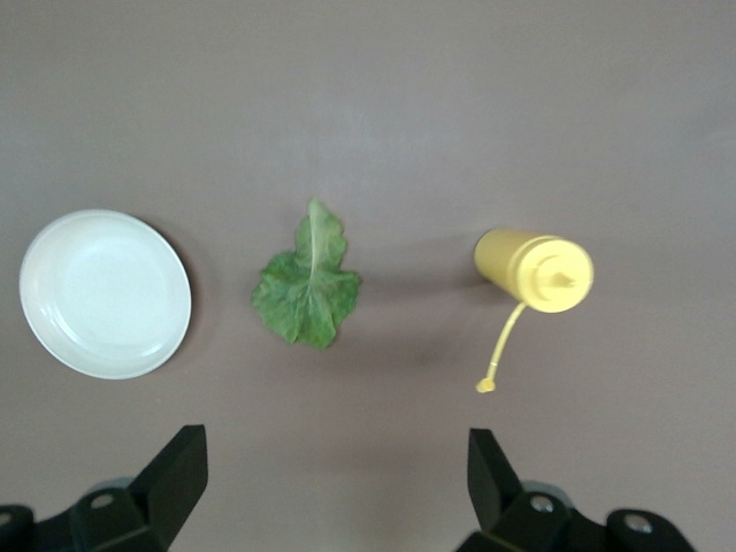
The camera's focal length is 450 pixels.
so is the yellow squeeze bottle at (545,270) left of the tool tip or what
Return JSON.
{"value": false}
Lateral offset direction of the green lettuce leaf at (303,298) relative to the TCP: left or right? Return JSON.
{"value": "left"}
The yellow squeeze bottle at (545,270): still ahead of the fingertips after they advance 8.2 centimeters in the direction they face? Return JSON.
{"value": true}
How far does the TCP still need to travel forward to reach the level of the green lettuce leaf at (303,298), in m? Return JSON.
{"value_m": 0.365}
